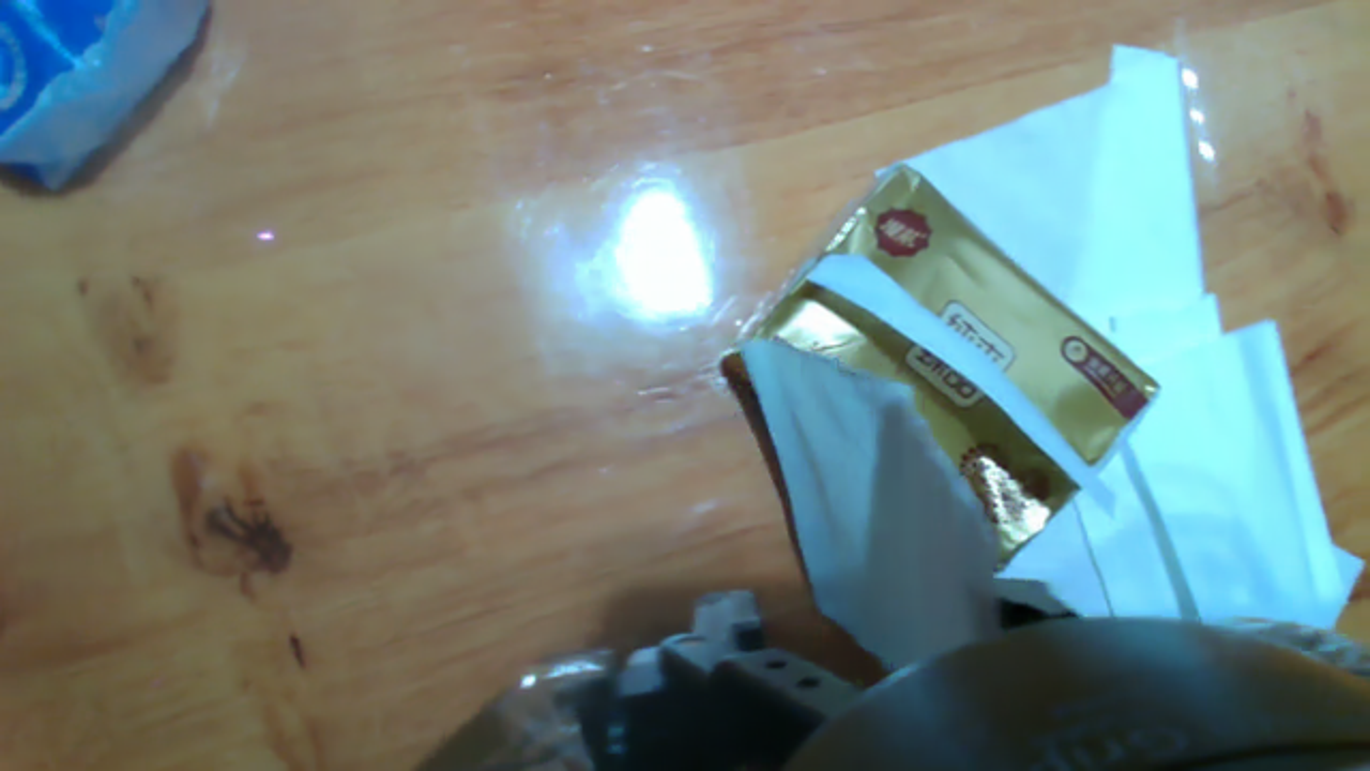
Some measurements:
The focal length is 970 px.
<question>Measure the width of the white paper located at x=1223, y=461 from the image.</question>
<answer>64 millimeters</answer>
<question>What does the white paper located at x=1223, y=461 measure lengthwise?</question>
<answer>104 millimeters</answer>
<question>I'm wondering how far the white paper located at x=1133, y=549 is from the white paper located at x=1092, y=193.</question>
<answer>139 millimeters</answer>
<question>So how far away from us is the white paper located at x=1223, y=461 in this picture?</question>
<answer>374 millimeters</answer>
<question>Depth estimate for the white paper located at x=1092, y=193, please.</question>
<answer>383 millimeters</answer>
